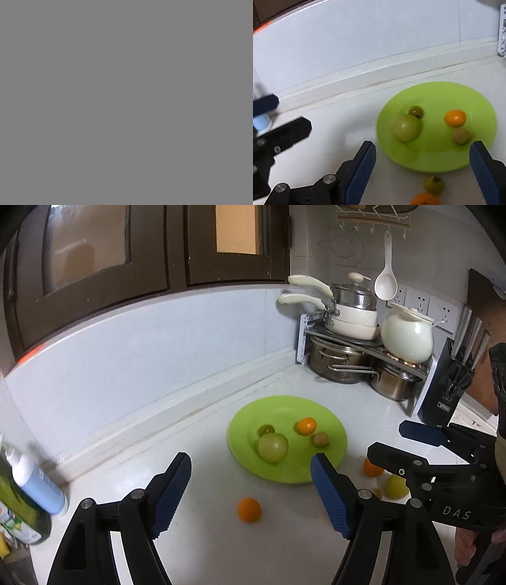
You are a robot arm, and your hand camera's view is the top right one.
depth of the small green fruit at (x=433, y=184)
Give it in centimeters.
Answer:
about 22 centimeters
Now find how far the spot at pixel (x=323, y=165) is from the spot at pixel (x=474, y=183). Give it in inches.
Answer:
about 10 inches
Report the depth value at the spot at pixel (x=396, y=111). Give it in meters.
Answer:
about 0.36 meters
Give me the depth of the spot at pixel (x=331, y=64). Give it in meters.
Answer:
about 0.45 meters
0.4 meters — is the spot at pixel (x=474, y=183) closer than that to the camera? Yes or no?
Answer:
yes
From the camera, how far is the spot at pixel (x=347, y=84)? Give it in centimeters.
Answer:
about 47 centimeters
